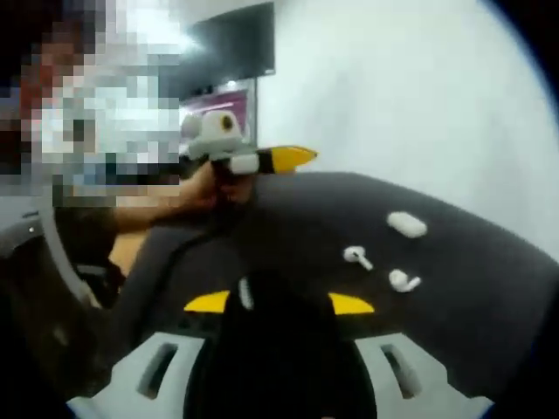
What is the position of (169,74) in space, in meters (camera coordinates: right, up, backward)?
(-0.542, 0.668, -0.594)

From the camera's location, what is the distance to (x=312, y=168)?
1.15 metres

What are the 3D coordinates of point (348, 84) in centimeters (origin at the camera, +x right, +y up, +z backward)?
(31.5, 57.8, -65.4)

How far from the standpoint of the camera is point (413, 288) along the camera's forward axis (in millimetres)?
121

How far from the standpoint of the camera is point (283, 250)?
0.646ft

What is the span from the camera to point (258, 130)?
2.11 m

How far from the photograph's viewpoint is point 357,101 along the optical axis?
646 mm

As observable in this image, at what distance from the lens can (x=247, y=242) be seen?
0.21 metres

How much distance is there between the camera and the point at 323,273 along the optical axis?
0.515 feet

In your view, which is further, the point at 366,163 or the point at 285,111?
the point at 285,111

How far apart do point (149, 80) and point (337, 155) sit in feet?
7.89

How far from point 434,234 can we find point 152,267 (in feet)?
1.24

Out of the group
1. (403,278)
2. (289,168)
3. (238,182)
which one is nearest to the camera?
(403,278)

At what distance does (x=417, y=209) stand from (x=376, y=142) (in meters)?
0.42

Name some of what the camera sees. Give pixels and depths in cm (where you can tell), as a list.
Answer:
- dark counter (489, 287)
- oval charging case (406, 223): 21.3 cm
- pale wall (419, 86)

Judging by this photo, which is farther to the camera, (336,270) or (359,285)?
(336,270)

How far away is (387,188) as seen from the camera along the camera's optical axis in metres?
0.50

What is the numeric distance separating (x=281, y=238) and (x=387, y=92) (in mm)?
666
